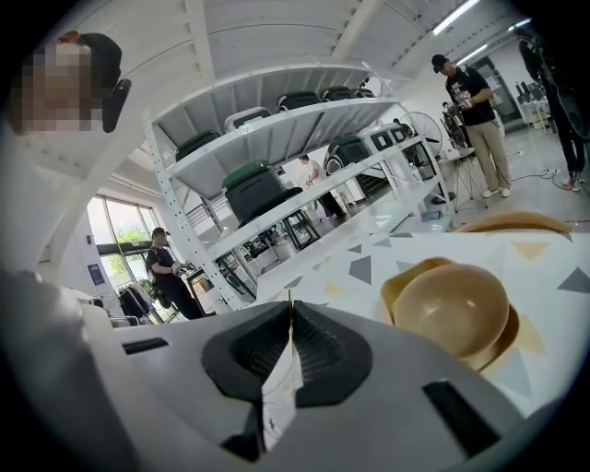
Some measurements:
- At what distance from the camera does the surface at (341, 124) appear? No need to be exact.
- Somewhere near 102 cm.
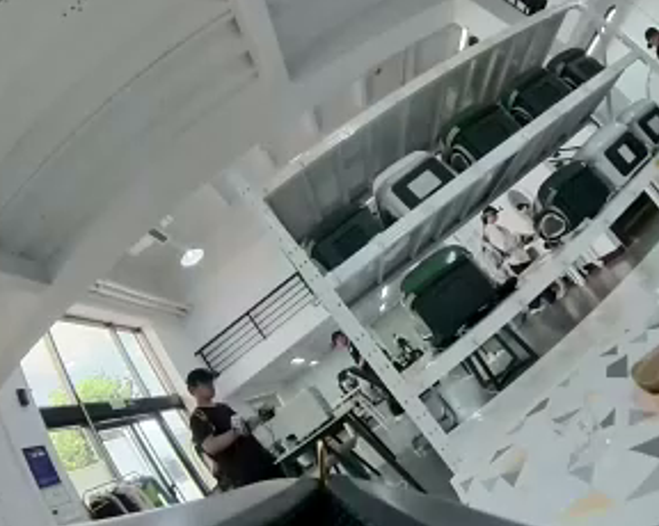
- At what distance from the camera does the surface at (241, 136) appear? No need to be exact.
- Somewhere near 221 cm.
